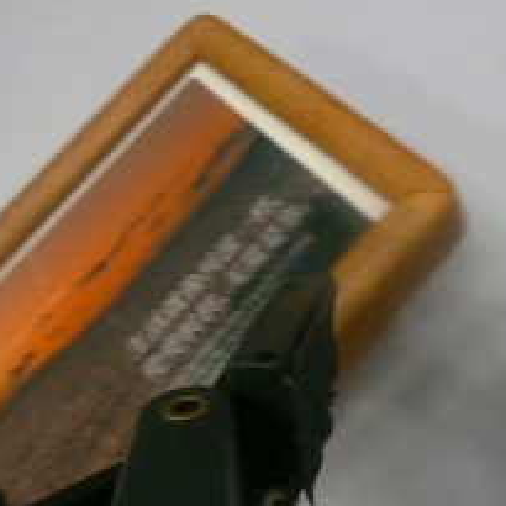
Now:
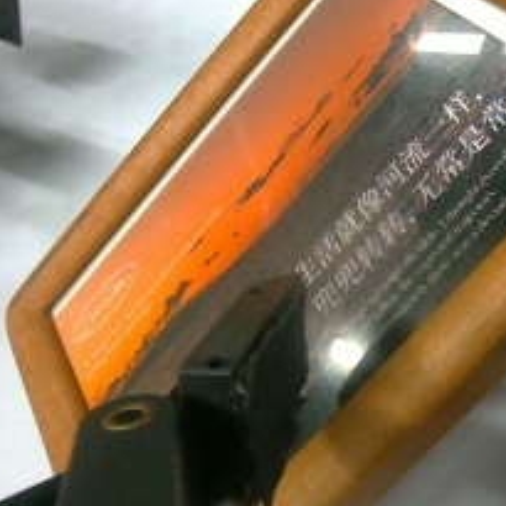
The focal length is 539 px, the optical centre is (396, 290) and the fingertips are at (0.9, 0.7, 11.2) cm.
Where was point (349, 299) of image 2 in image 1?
[174, 366]
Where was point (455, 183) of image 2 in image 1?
[258, 271]
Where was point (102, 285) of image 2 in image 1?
out of view
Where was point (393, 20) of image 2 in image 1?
[215, 135]
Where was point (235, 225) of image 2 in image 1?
[78, 303]
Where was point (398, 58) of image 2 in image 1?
[219, 166]
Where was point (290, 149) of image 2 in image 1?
[128, 238]
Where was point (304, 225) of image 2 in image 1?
[138, 303]
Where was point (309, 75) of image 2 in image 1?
[146, 175]
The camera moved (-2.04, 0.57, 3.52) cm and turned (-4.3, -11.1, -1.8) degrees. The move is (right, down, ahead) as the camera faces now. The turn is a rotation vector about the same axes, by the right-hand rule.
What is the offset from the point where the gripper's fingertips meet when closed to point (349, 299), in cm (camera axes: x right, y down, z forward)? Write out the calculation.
Same point in image 1: (174, 366)
Lens distortion: small
With the camera's turn undone = (174, 366) rotated by (4.3, 11.1, 1.8) degrees = (288, 317)
Disparity in x = 288 - 349 = -61 px
Pixels from centre = 288 - 396 = -108 px
Depth = (focal length * move right - pixels from centre * move ahead) / disparity = (539 * (-2.04) - (-108) * 3.52) / (-61) = (-1099.56 - (-380.16)) / (-61) = -719.4 / (-61) = 11.8 cm
Right of the camera = (x - centre x) * depth / focal length = (349 - 396) * 11.8 / 539 = -1.0 cm
Down from the camera = (y - centre y) * depth / focal length = (299 - 290) * 11.8 / 539 = 0.2 cm
From the fingertips = (right, down, depth) - fingertips = (-1.0, 0.2, 11.8) - (0.9, 0.7, 11.2) = (-1.9, -0.5, 0.6) cm
Between the fingers? maybe
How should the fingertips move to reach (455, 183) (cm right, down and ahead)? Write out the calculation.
Same point in image 1: (258, 271)
Lens distortion: small
With the camera's turn undone = (258, 271) rotated by (4.3, 11.1, 1.8) degrees = (366, 229)
Disparity in x = 366 - 455 = -89 px
Pixels from centre = 366 - 396 = -30 px
Depth = (focal length * move right - pixels from centre * move ahead) / disparity = (539 * (-2.04) - (-30) * 3.52) / (-89) = (-1099.56 - (-105.6)) / (-89) = -993.96 / (-89) = 11.2 cm
Right of the camera = (x - centre x) * depth / focal length = (455 - 396) * 11.2 / 539 = 1.2 cm
Down from the camera = (y - centre y) * depth / focal length = (183 - 290) * 11.2 / 539 = -2.2 cm
From the fingertips = (right, down, depth) - fingertips = (1.2, -2.2, 11.2) - (0.9, 0.7, 11.2) = (0.3, -2.9, 0.0) cm
Between the fingers? no
